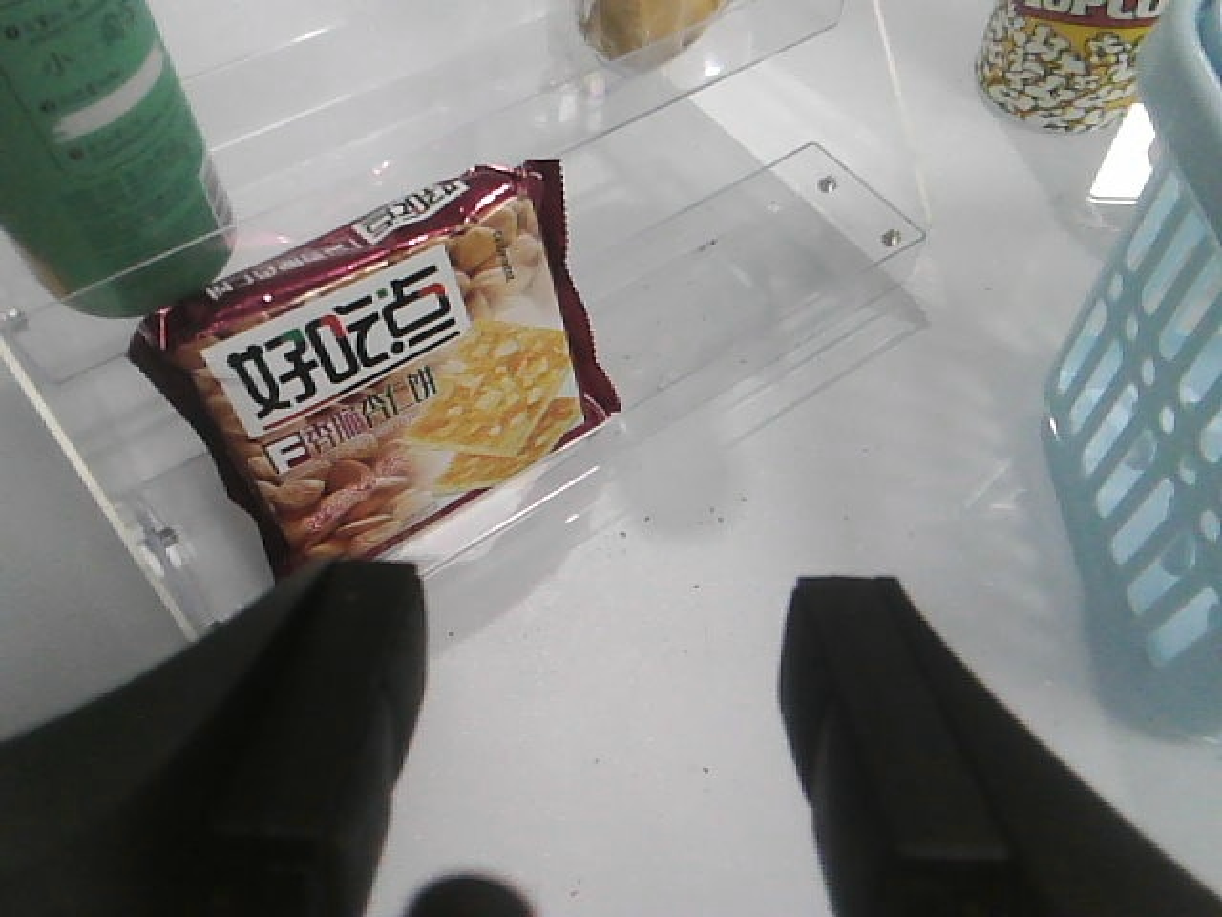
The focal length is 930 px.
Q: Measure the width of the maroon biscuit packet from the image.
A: The maroon biscuit packet is approximately 0.135 meters in width.
